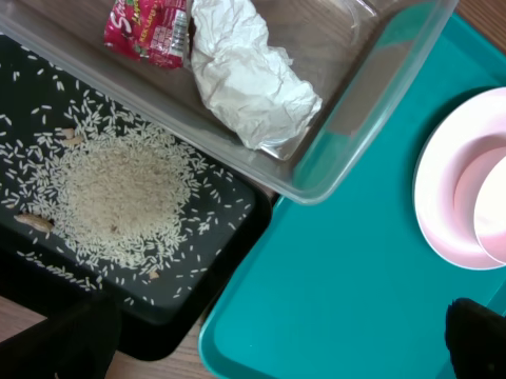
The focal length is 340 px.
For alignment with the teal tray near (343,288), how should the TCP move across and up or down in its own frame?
2.4 inches right; 7.1 inches down

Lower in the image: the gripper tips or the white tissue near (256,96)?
The gripper tips

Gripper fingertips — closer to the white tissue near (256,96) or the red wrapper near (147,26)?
white tissue

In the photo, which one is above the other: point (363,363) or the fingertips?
The fingertips

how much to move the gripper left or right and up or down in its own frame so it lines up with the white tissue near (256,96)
0.8 inches left; 0.9 inches up

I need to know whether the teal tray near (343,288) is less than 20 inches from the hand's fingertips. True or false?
True

